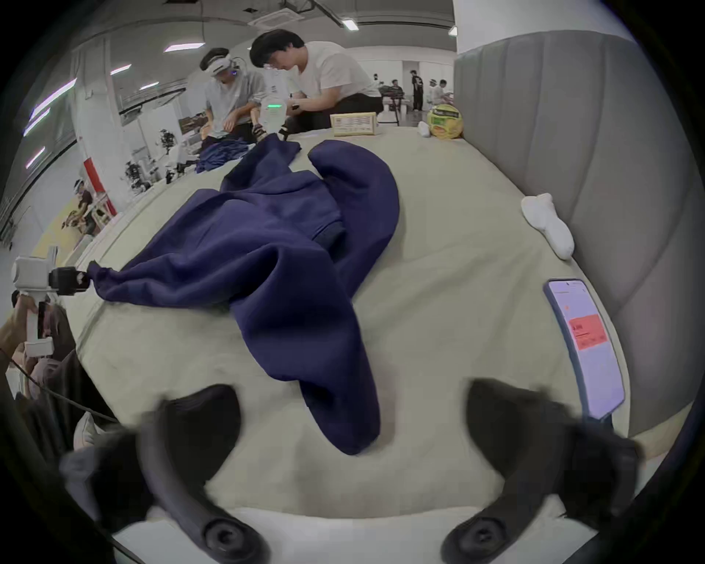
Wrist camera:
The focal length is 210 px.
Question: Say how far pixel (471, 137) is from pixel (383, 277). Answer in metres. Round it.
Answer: 0.68 metres

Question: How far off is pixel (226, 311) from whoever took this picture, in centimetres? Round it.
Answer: 19 centimetres

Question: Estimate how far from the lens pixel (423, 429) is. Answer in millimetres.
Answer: 112 millimetres

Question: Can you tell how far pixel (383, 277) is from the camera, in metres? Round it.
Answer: 0.20 metres

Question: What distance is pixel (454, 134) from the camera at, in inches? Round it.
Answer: 23 inches

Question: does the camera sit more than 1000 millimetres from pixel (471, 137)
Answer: No

